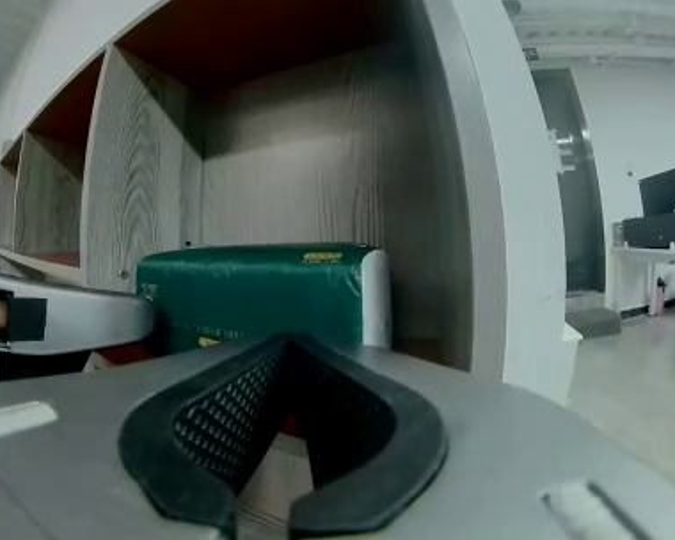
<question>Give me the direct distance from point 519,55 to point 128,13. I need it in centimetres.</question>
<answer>70.5 centimetres.</answer>
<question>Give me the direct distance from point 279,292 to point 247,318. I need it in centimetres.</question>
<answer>2.4 centimetres.</answer>
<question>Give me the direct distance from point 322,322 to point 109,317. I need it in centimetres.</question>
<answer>9.8 centimetres.</answer>
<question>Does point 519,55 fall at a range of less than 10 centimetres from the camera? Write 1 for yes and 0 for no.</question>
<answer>0</answer>
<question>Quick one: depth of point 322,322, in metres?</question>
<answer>0.123 metres.</answer>
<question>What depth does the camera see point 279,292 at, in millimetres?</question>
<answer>128 millimetres.</answer>
